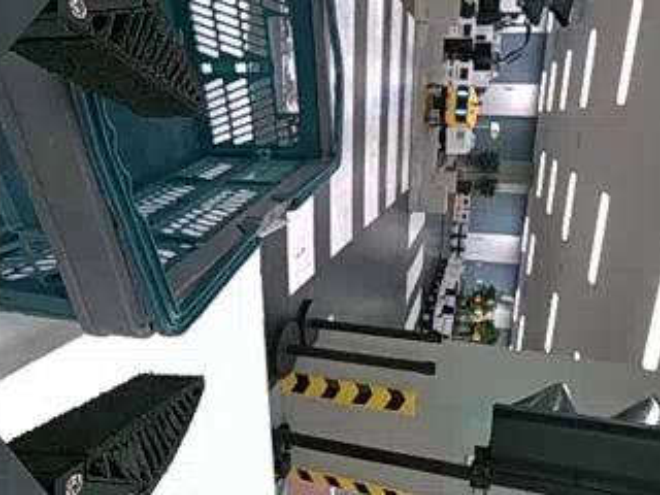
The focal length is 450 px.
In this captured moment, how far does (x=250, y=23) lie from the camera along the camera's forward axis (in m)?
0.43

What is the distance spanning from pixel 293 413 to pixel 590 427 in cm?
170.0

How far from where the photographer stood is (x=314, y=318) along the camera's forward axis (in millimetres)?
3089

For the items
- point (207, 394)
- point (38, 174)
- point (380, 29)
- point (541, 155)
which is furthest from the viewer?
point (541, 155)

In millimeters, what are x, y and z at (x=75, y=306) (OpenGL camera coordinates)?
(-120, -28, -222)

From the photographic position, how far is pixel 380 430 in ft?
8.38

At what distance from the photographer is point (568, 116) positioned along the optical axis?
27.894 feet

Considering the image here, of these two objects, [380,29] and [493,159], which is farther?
[493,159]

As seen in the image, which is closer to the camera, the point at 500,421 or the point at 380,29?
the point at 500,421

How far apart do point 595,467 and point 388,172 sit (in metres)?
3.81

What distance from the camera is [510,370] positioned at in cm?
273.2

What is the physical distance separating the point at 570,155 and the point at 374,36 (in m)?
5.77

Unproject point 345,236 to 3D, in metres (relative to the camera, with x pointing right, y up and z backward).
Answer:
(0.134, 0.093, -3.654)

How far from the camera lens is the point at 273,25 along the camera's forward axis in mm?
438

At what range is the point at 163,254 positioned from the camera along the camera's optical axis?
0.29 metres

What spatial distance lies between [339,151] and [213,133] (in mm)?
138

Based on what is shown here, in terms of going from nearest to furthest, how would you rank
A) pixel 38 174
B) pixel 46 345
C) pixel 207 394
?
pixel 38 174
pixel 46 345
pixel 207 394

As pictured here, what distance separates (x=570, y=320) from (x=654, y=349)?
10.684ft

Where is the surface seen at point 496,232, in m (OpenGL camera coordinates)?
(5.020, 0.468, -13.106)

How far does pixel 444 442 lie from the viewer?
2.44 meters

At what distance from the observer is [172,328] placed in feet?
0.71

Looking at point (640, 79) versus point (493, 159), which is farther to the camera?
point (493, 159)

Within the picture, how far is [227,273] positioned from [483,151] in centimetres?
1349.0
